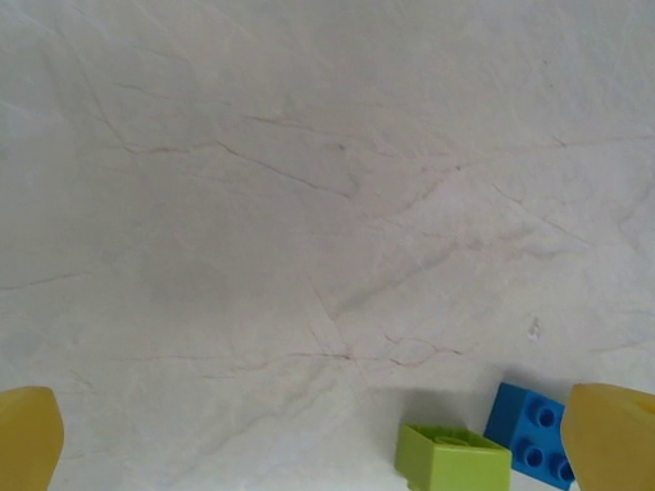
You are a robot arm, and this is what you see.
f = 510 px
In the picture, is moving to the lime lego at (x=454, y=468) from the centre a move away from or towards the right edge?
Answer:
Towards
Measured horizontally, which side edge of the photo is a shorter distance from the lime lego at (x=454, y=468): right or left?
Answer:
Right
